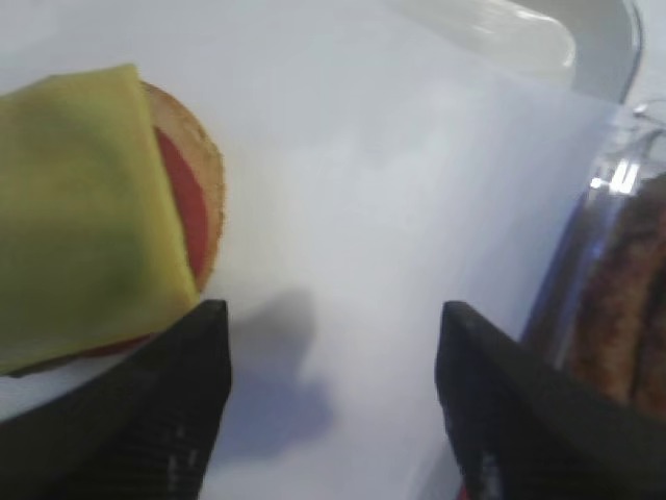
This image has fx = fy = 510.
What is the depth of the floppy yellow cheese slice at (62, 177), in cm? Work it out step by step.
True size ~ 8.1 cm
Edge pixels: (40, 81), (101, 345)
Size in pixels = sqrt((101 - 40)**2 + (345 - 81)**2) = 271 px
Depth = focal length * true size / size in pixels = 510 * 8.1 / 271 = 15.2 cm
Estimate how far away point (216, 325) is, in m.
0.119
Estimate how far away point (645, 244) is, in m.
0.146
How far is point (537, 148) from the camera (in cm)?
20.2
